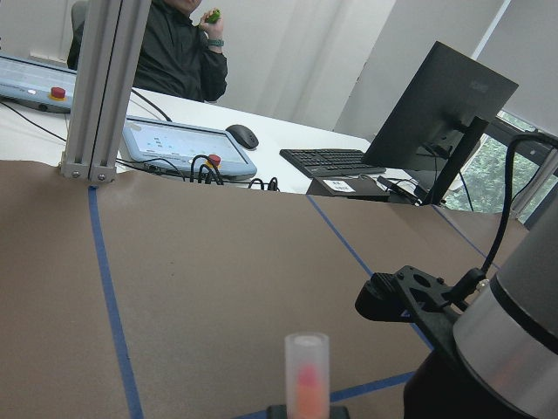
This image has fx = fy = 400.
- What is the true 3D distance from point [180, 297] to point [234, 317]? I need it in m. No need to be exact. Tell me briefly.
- Around 0.06 m, point to point.
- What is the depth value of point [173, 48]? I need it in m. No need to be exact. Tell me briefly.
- Close to 1.48 m.
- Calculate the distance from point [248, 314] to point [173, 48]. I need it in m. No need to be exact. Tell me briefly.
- 1.29 m or so.
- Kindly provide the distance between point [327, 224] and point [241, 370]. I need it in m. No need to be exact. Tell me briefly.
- Roughly 0.38 m.
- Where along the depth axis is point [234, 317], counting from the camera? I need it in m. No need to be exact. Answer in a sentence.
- Its depth is about 0.46 m.
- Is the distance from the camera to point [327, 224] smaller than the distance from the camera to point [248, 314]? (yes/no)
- No.
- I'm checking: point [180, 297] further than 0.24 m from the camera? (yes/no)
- Yes.
